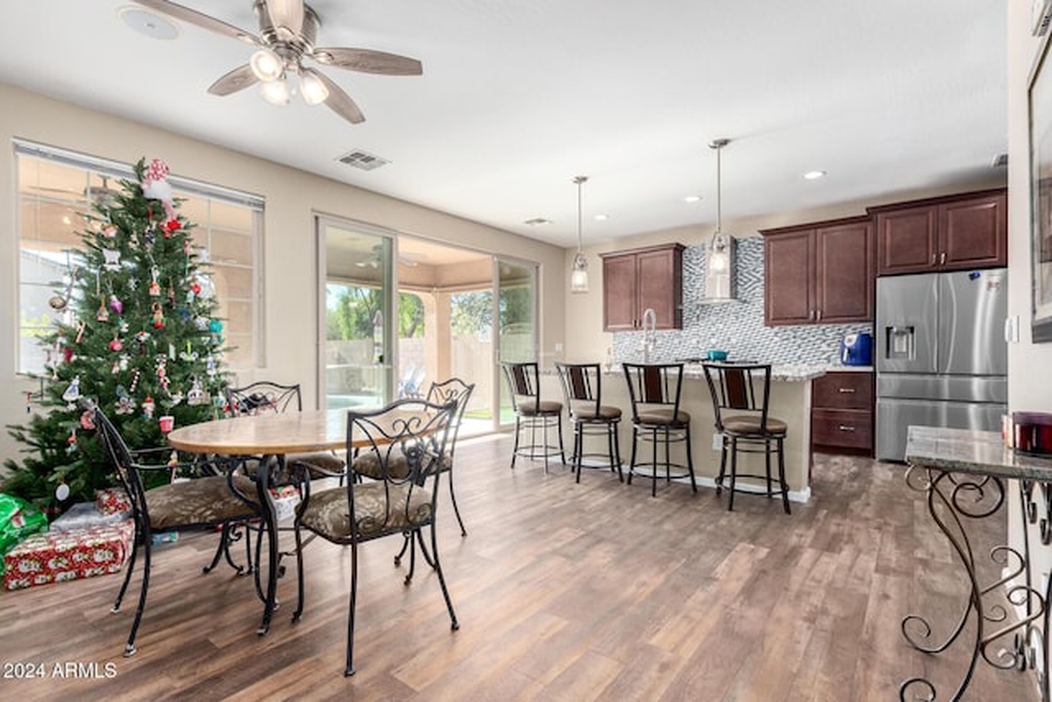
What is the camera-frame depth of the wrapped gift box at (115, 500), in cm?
283.4
